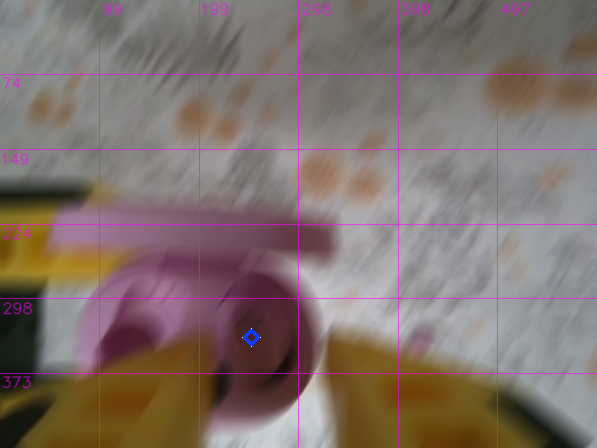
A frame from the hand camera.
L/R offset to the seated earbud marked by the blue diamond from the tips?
Left 0.4 centimetres
